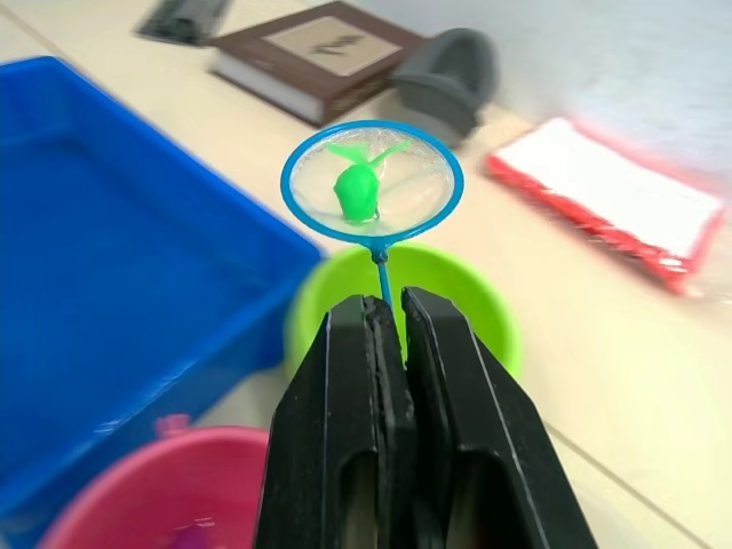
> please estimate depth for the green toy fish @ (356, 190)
roughly 6.9 inches
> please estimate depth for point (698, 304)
roughly 15.3 inches
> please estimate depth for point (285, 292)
roughly 9.6 inches
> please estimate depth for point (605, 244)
roughly 16.5 inches
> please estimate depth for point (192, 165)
roughly 11.4 inches
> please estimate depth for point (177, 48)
roughly 20.9 inches
